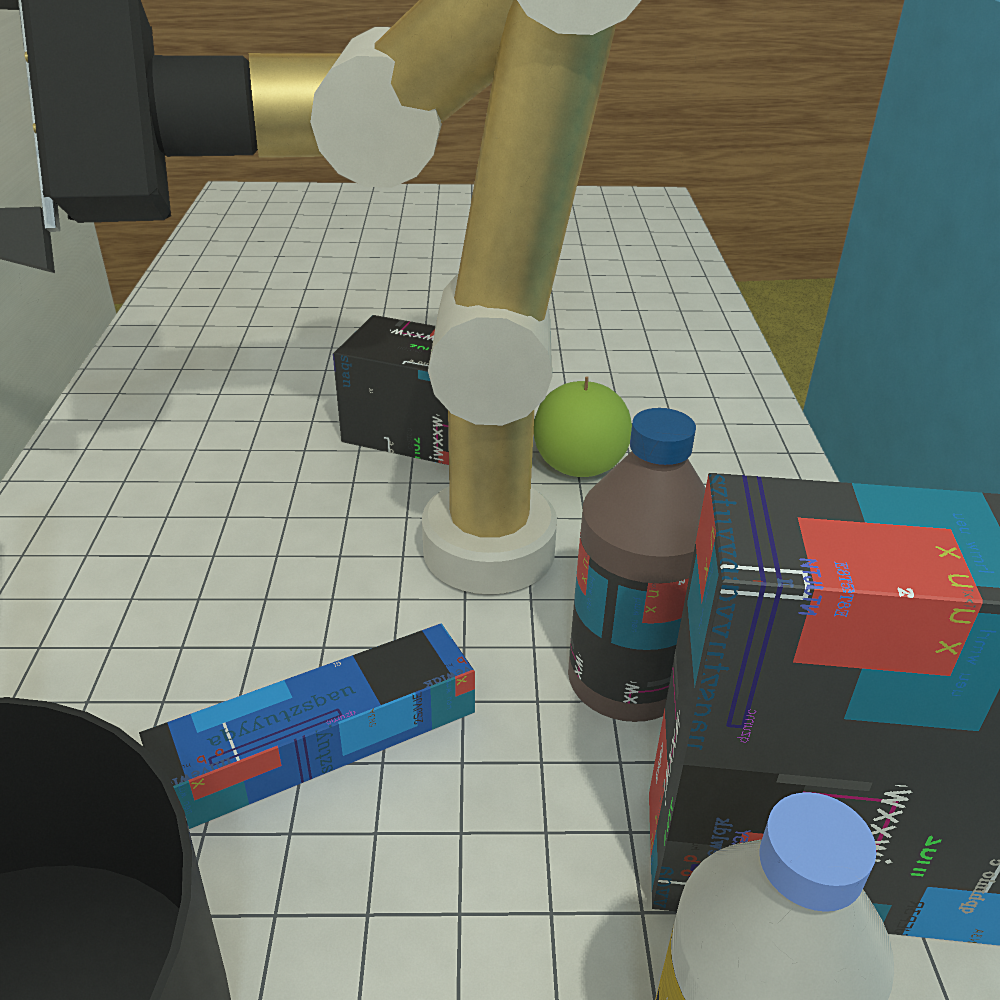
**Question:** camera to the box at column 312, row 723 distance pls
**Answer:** 47.5 centimetres

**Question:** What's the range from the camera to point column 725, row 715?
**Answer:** 35.2 centimetres

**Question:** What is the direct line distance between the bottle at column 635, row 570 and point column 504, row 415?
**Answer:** 12.4 centimetres

